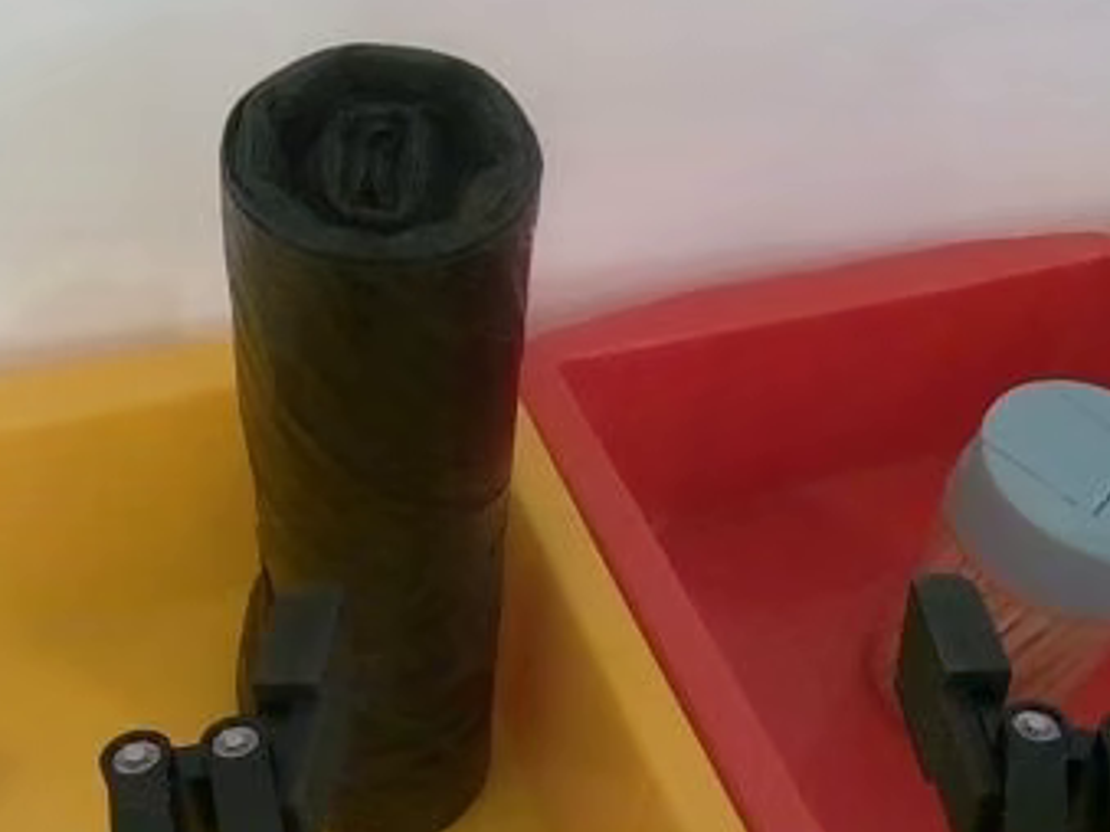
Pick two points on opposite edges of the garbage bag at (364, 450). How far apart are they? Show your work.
Physical span ≈ 4.2 cm
Edges: (247, 450), (512, 450)
Span in pixels = 512 − 247 = 265 px
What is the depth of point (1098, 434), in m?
0.280
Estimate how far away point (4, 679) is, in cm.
28.8
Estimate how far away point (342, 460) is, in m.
0.189
